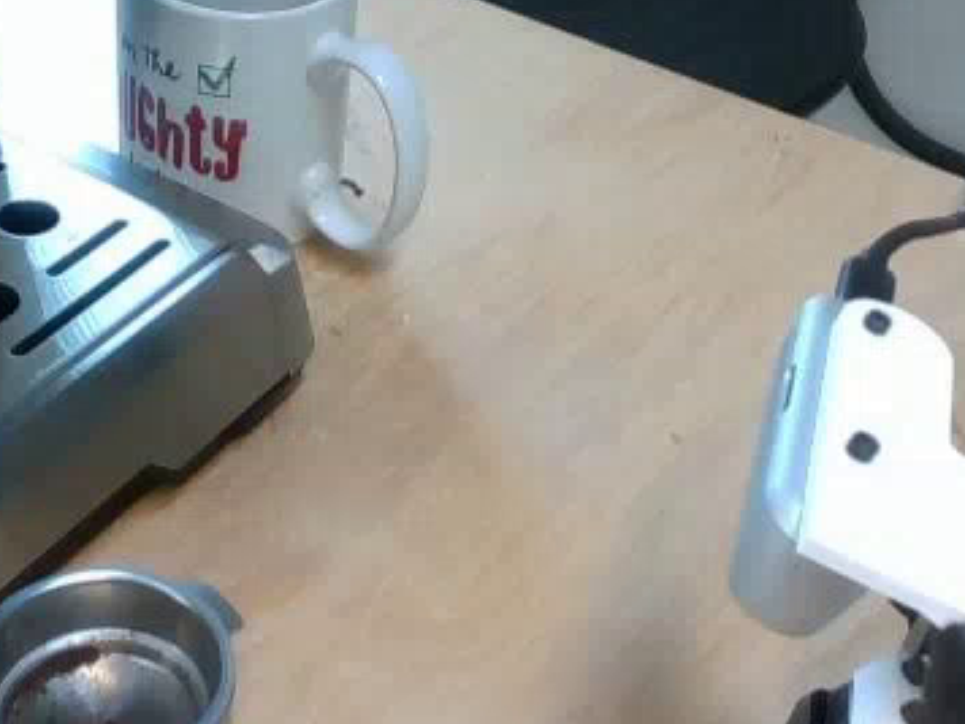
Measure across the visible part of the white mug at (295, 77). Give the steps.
True size ≈ 10.0 cm
Endpoints: (120, 77), (410, 77)
Apparent size = 410 - 120 = 290 px
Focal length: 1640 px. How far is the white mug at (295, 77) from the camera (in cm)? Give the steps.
Distance from the camera = focal length * true size / apparent size = 1640 * 10.0 / 290 = 56.6 cm
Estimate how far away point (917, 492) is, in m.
0.291
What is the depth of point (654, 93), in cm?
68.7
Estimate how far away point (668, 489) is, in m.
0.507
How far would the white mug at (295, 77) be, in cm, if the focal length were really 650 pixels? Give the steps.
Distance from the camera = focal length * true size / apparent size = 650 * 10.0 / 290 = 22.4 cm
